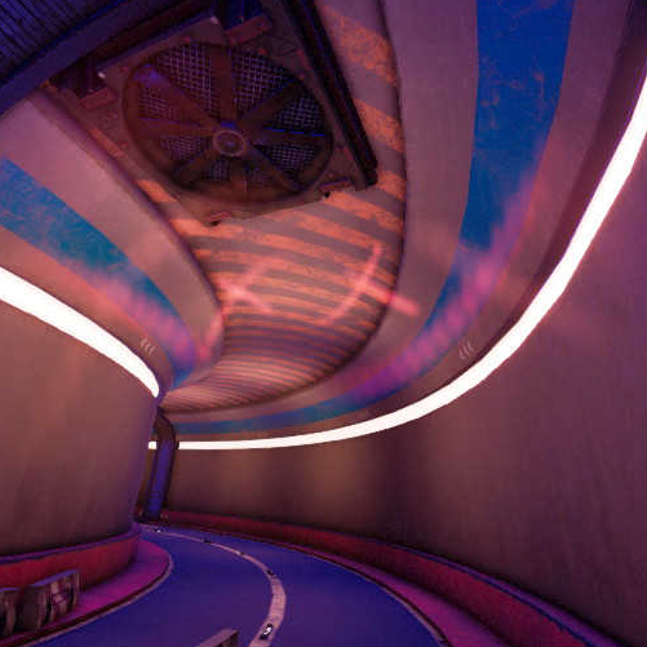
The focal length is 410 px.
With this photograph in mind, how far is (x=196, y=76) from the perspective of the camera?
8664mm

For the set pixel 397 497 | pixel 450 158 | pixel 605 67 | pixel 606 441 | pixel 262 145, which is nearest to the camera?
pixel 605 67

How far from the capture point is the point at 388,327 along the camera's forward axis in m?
20.0

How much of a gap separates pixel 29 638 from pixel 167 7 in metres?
14.0

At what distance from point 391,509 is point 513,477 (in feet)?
44.7

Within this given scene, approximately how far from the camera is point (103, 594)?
13.8 metres

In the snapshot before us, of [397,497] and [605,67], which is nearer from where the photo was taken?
[605,67]

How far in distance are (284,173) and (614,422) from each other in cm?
895

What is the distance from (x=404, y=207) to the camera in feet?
41.5

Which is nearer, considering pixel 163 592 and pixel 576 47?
pixel 576 47

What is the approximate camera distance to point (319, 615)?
14.1 m

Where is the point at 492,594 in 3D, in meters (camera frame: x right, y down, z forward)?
(5.08, 8.14, 13.46)

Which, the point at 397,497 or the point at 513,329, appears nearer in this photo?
the point at 513,329

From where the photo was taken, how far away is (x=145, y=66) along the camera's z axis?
807 cm

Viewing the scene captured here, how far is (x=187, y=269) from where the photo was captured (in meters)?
15.6

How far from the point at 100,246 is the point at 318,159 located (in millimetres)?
7603

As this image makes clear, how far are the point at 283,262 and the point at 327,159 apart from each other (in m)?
6.92

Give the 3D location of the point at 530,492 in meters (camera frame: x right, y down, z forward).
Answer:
(5.67, 4.60, 12.10)

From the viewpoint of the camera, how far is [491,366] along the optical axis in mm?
15985

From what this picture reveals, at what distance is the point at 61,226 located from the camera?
38.2 feet

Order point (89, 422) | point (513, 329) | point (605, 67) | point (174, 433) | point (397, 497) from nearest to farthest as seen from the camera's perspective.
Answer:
point (605, 67) → point (513, 329) → point (89, 422) → point (397, 497) → point (174, 433)

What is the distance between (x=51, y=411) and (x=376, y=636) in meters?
11.7

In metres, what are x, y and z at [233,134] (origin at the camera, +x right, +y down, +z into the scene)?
(-2.17, -4.52, 9.45)
